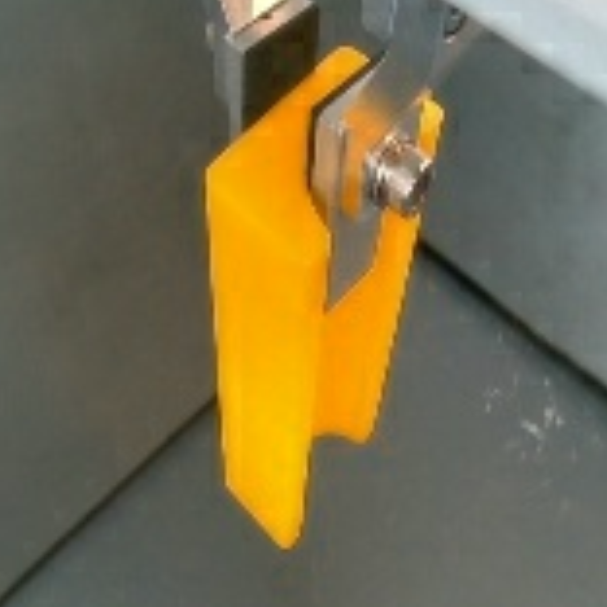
Looking at this photo, is the spot at (13, 173) or the spot at (301, 402) farther from where the picture was taken? spot at (13, 173)
what depth is the spot at (488, 468) at
(Unit: cm) Number only. 32.9
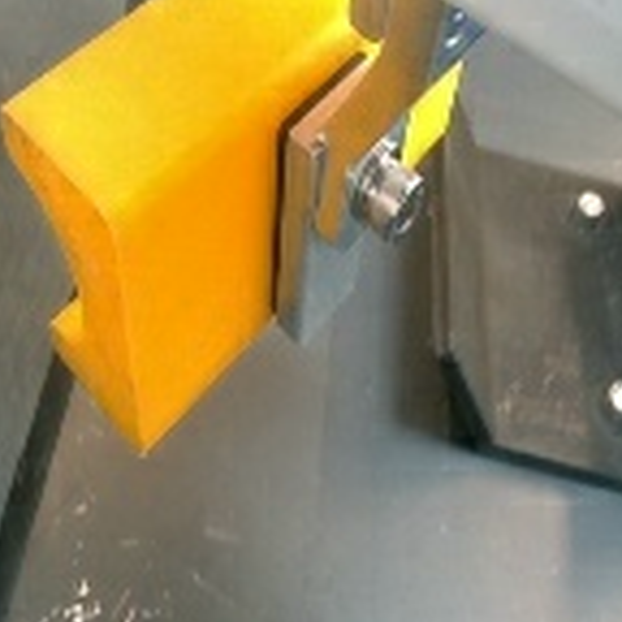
what depth is the spot at (36, 265) at
(Unit: cm) Number only. 21.4
